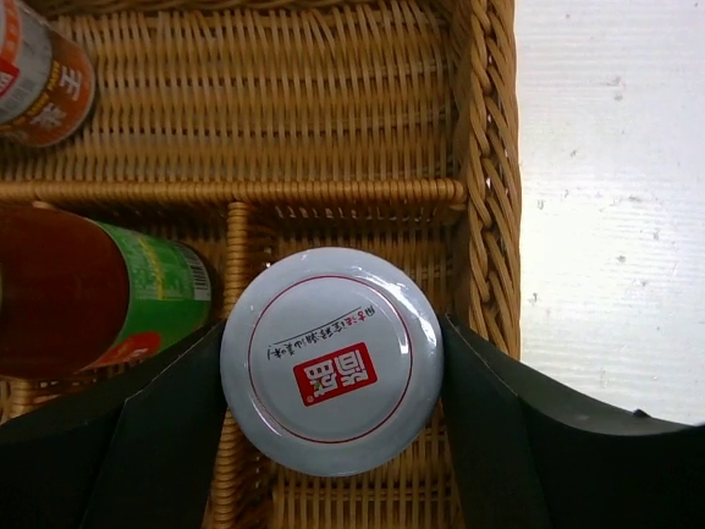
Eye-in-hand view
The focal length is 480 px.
distance camera to the spot at <449, 27> (centimeters):
22.5
the spot at <461, 99> depth estimate (centimeters):
20.4
viewer distance to the spot at <59, 88> (centimeters):
22.0
the spot at <650, 26> distance from viewpoint (centimeters):
23.4
the spot at <558, 274> depth value (centimeters):
22.6
the spot at <567, 255> camera range (centimeters):
22.7
